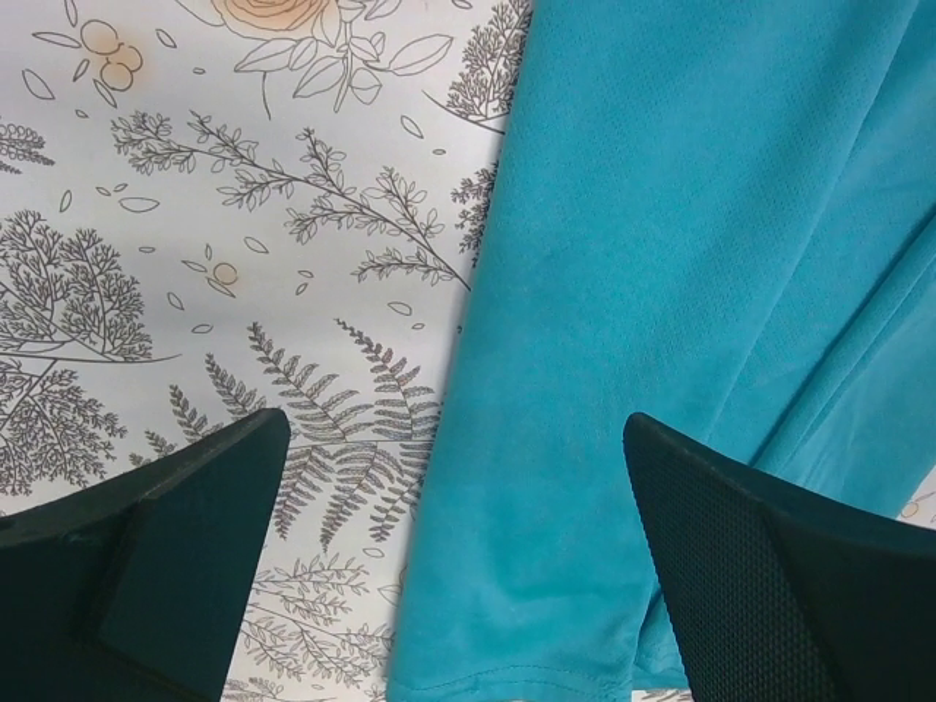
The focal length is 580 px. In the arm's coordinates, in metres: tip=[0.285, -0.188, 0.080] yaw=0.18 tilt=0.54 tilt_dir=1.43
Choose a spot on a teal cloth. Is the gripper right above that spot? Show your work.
Teal cloth: at (710, 247)
Going straight down, the gripper lands at: (422, 344)
Error right in the image: about 0.100 m
Error up in the image: about 0.035 m
Image right, in the arm's axes = (cos(yaw), sin(yaw)) = (cos(0.18), sin(0.18)) = (0.984, 0.179)
Image up, in the arm's axes = (-sin(yaw), cos(yaw)) = (-0.179, 0.984)
Move = error right * image right + error up * image up = 0.100 * (0.984, 0.179) + 0.035 * (-0.179, 0.984) = (0.092, 0.052) m
Target = tip + move = (0.285, -0.188) + (0.092, 0.052) = (0.377, -0.136) m
Length of the move = sqrt(0.092^2 + 0.052^2) = 0.106 m
Lined up (within 0.02 m)? 0.106 >= 0.02, so no
